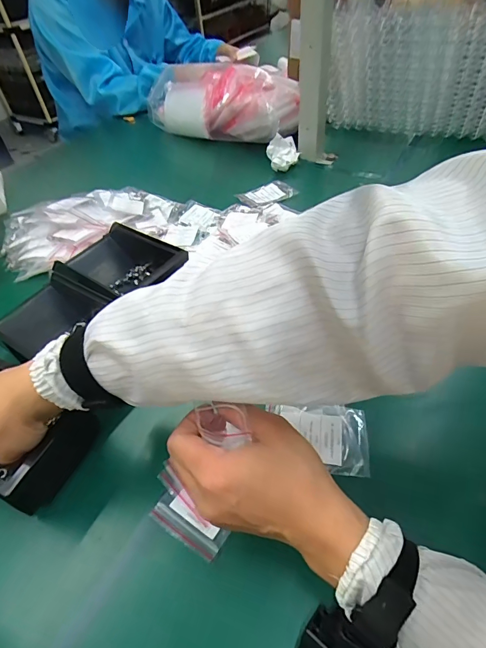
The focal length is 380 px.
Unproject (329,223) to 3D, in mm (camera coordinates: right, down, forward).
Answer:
(54, -63, 237)

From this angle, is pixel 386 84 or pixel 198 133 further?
pixel 198 133

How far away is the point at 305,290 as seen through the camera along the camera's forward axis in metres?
0.226

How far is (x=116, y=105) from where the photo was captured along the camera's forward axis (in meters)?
1.010

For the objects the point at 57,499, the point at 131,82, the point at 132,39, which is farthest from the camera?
the point at 132,39

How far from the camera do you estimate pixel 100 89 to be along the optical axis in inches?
39.68

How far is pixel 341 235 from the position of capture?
22.8 cm

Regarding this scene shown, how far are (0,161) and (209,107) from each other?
6.952ft

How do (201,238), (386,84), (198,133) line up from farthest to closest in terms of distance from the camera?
(198,133) → (386,84) → (201,238)

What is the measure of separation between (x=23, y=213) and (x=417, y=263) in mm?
732

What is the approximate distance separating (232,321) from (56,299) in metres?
0.362

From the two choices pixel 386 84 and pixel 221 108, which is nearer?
pixel 386 84

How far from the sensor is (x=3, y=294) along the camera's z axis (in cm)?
56.6

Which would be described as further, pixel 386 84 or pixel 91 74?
pixel 91 74

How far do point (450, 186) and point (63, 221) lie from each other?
570 millimetres

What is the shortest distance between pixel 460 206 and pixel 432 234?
27 millimetres

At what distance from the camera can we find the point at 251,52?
39.30 inches

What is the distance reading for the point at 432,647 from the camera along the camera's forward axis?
0.211 m

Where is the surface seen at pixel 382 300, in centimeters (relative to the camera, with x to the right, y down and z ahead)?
(7.7, -1.3, 20.8)

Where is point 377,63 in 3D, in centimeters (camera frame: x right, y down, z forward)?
(22.8, -44.3, 64.3)

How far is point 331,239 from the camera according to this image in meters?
0.228

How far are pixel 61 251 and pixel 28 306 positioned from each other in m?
0.127

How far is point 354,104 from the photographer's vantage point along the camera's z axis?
2.440 feet
